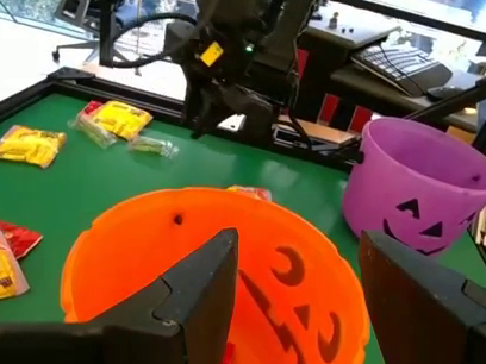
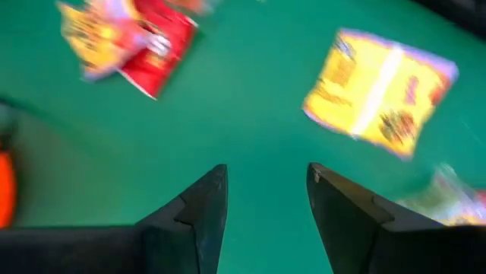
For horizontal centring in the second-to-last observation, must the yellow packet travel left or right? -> right
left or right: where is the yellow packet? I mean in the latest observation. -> right
